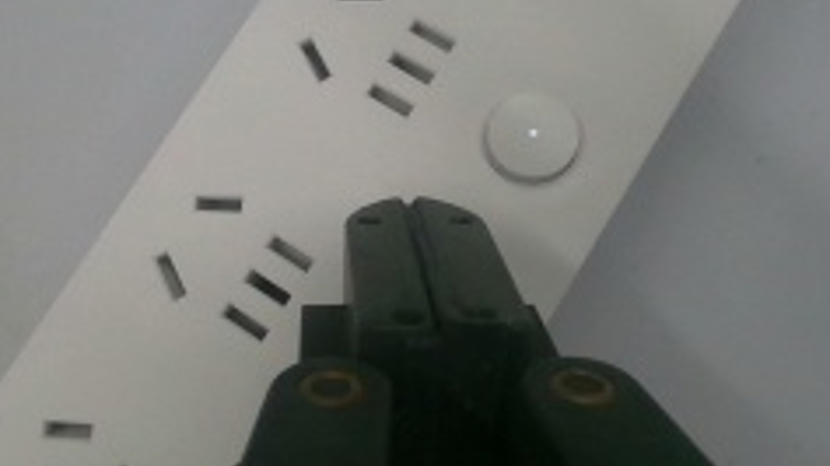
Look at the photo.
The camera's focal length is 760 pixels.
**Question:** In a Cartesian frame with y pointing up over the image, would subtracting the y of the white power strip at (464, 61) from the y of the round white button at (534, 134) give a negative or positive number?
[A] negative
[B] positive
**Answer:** A

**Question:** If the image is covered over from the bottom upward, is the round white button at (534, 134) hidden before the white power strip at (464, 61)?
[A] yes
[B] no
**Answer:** A

